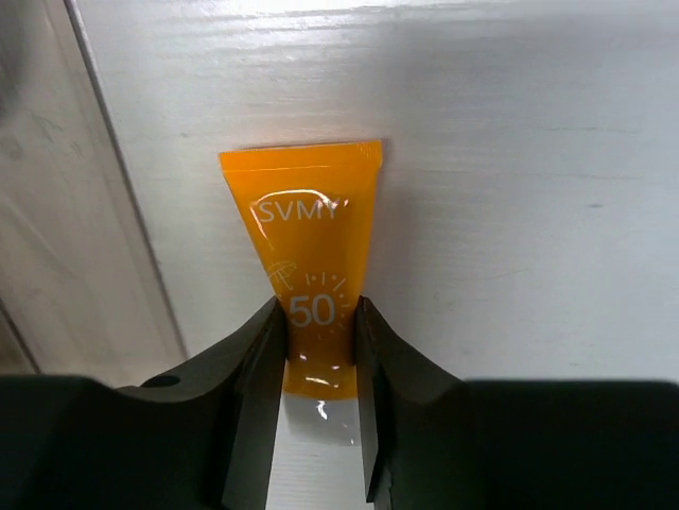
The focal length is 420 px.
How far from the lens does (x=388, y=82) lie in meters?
0.118

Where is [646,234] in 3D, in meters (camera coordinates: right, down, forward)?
(0.098, -0.009, 0.131)

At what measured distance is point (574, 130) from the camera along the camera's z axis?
0.119 meters

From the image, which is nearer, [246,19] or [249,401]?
[249,401]

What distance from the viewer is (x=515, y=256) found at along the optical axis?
5.47 inches

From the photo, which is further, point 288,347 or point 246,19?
point 288,347

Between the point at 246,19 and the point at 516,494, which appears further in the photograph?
the point at 246,19

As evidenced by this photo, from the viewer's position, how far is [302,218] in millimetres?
117

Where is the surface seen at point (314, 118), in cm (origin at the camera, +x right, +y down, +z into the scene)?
(-0.8, -4.3, 12.4)

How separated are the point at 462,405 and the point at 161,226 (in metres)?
0.133

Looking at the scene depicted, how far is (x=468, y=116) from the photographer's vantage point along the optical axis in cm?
12.0

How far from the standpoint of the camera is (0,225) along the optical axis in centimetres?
15.1

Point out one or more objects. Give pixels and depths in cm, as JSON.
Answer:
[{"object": "table", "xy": [509, 159], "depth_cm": 12.5}, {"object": "orange tube", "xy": [309, 223], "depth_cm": 11.8}]

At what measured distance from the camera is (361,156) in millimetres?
115

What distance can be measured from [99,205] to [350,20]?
0.103 meters

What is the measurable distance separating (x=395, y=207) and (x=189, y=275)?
8.0cm

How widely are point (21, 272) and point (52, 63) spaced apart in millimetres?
83

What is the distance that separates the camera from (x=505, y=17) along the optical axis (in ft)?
0.354
